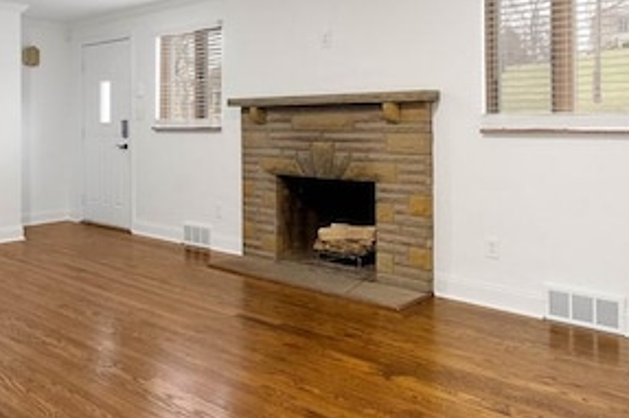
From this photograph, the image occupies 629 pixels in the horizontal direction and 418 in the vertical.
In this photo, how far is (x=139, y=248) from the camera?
6051 millimetres

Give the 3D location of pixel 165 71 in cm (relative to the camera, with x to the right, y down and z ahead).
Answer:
(-151, -140, 642)

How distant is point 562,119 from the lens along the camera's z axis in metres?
3.99

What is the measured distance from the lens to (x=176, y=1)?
605 cm

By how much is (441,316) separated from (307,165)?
5.25 ft

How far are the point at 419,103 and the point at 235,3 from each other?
6.84 ft

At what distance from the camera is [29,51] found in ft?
22.7

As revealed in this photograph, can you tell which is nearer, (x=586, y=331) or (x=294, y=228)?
(x=586, y=331)

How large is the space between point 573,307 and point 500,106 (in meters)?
1.25

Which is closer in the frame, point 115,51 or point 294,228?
point 294,228

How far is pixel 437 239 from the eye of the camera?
15.2 ft

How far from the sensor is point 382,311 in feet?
14.0

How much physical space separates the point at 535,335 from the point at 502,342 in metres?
0.25

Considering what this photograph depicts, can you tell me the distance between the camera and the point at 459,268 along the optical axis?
455 centimetres

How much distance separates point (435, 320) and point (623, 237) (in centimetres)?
112

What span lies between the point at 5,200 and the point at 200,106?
7.05 ft

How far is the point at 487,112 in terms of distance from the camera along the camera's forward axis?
14.1 feet

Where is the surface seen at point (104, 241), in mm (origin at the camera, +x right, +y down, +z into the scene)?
(-2061, 310, 6333)

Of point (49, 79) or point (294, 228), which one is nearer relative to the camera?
point (294, 228)

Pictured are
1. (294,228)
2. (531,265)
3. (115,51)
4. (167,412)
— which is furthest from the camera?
(115,51)

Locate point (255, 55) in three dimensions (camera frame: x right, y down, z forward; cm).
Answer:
(-52, -132, 552)

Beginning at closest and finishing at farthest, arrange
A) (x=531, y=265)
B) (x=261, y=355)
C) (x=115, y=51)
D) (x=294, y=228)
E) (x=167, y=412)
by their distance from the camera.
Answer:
(x=167, y=412)
(x=261, y=355)
(x=531, y=265)
(x=294, y=228)
(x=115, y=51)

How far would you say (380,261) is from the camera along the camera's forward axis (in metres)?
4.87
